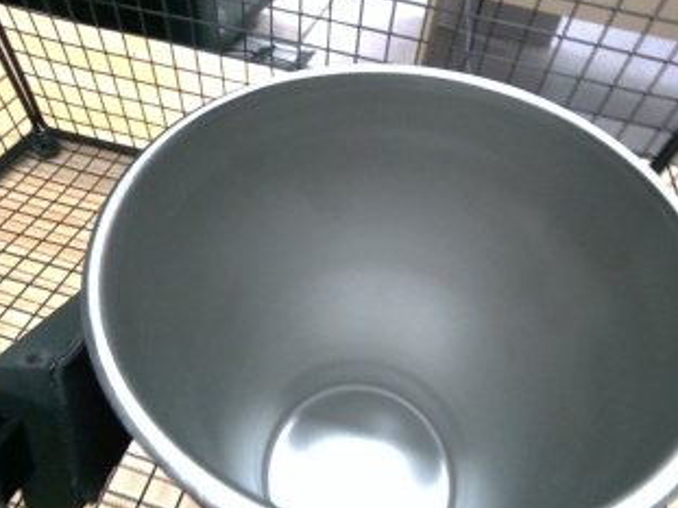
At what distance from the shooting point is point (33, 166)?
0.269m

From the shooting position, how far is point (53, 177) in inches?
10.51

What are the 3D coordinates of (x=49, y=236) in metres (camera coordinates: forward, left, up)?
(0.240, 0.149, 0.009)

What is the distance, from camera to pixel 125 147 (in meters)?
0.280

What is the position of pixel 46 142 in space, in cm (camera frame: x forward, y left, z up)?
(27.8, 17.3, 6.6)

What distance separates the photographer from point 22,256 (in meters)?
0.229

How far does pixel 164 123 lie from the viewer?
30.7 cm

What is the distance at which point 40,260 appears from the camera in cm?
22.8

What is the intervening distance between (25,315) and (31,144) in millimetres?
122

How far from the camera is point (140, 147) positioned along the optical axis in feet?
0.952

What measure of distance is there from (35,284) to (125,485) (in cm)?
10.8

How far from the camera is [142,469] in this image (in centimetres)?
17.3

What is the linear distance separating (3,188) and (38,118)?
51mm

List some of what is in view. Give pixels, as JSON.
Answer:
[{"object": "steel cup", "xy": [400, 306]}]
